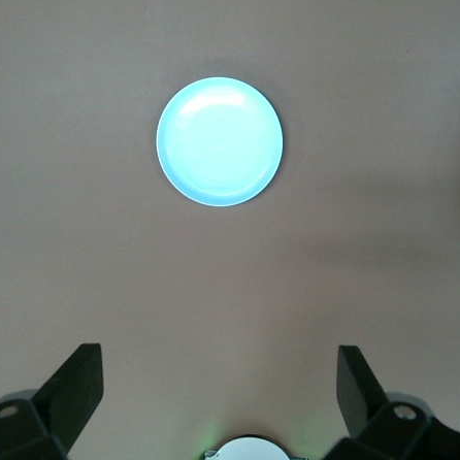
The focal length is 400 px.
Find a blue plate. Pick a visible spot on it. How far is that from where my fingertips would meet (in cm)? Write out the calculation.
Where the fingertips would meet: pixel (219, 368), depth: about 16.4 cm
Blue plate: pixel (219, 134), depth: about 58.7 cm
Ahead = object depth - fingertip depth = 58.7 - 16.4 = 42.3 cm
Right of the fingertips: about -2.7 cm
Down from the fingertips: about -18.3 cm
Distance = sqrt(ahead^2 + right^2 + down^2) = sqrt(42.3^2 + (-2.7)^2 + (-18.3)^2) = 46.2 cm
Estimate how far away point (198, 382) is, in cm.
68.8
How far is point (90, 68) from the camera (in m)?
0.59
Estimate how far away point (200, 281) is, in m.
0.65
